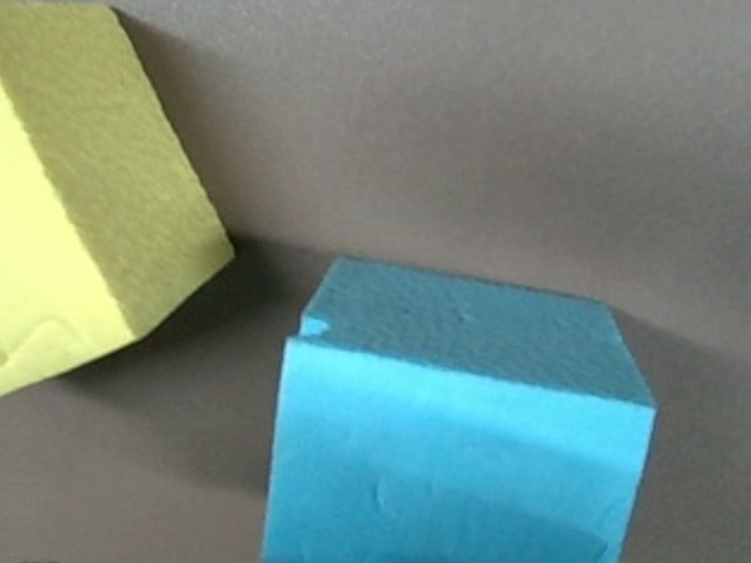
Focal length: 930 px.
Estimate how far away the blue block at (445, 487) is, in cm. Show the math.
Actual size: about 5.8 cm
Edge pixels: (274, 453), (625, 523)
Size in the image = sqrt((625 - 274)^2 + (523 - 453)^2) = 358 px
Distance from the camera = focal length * actual size / size in the image = 930 * 5.8 / 358 = 15.1 cm
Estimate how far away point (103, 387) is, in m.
0.218
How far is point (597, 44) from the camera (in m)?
0.187
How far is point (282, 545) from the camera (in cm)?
15.5
